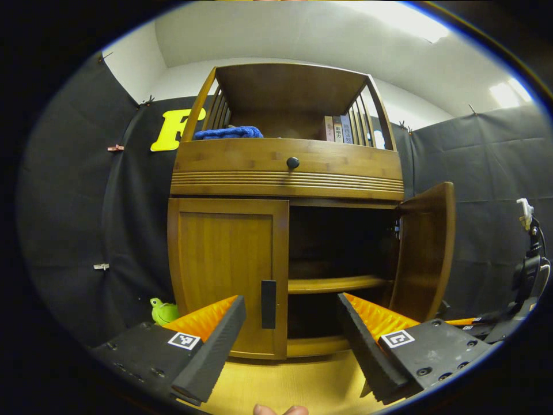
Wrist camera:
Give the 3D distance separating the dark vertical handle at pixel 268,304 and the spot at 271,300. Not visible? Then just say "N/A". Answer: 1.3 centimetres.
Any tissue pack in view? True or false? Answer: False.
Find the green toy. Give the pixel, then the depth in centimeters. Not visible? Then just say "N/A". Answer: 163,311, 45.1 centimetres
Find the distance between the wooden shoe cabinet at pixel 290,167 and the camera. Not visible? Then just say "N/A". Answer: 37.9 centimetres.
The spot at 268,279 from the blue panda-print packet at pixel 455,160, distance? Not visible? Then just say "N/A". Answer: N/A
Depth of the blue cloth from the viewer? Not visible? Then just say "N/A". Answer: 45.2 centimetres.
